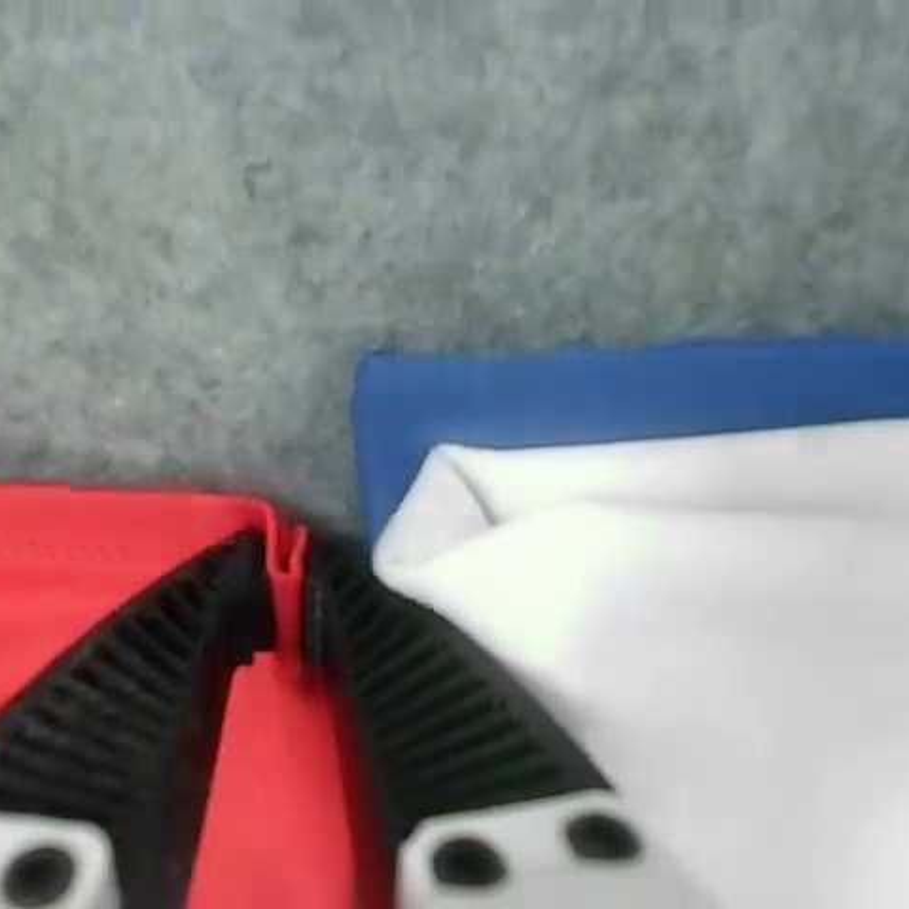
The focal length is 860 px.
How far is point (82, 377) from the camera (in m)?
0.115
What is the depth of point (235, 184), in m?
0.106
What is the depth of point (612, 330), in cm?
11.1
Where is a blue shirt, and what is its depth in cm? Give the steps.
Pixel: (589, 389)
Edges: (354, 452), (873, 337)
Span in the image = sqrt((873 - 354)^2 + (452 - 337)^2) = 532 px
Actual span: about 6.2 cm
Distance = focal length * actual span / span in the image = 860 * 6.2 / 532 = 10.0 cm
